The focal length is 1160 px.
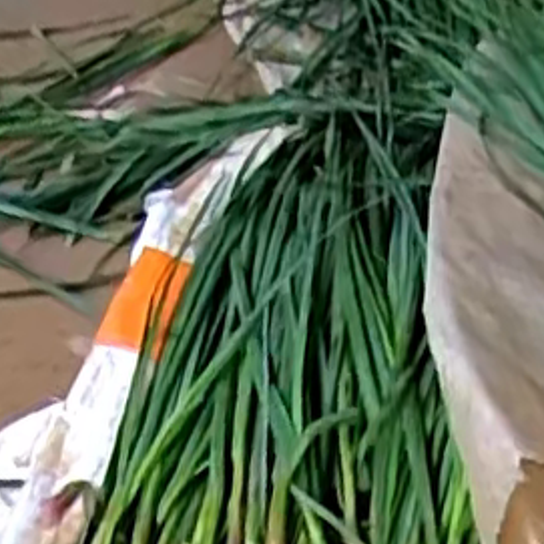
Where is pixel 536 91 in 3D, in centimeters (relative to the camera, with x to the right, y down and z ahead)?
(19.2, -13.1, 84.0)

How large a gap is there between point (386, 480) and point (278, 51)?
2.317 feet

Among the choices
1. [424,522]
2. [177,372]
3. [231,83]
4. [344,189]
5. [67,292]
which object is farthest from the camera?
[231,83]

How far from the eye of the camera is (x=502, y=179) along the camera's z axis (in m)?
0.801

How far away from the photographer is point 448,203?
2.547 ft

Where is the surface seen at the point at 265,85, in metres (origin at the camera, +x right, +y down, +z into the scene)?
(-0.006, -0.198, 1.220)

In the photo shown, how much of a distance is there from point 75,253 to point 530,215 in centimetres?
39.0

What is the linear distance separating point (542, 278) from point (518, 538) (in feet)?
0.738

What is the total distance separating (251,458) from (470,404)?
157 millimetres

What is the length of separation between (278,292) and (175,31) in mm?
612

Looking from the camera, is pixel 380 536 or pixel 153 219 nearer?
pixel 380 536

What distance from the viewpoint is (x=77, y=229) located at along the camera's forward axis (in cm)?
99.4

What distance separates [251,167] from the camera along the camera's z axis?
91.4 cm

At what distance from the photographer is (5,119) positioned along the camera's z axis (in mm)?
1123

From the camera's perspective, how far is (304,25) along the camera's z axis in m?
1.295

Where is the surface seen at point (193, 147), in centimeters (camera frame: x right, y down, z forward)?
(-7.0, -11.1, 102.6)

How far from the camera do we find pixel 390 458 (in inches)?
26.32

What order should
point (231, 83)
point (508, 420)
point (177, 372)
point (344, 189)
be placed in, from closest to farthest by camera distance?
1. point (508, 420)
2. point (177, 372)
3. point (344, 189)
4. point (231, 83)

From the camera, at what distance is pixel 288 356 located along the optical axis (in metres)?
0.734

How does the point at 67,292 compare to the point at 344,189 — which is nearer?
the point at 344,189

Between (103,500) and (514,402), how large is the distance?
271 mm

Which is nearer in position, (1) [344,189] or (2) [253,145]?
(1) [344,189]

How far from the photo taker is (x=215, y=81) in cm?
118.7
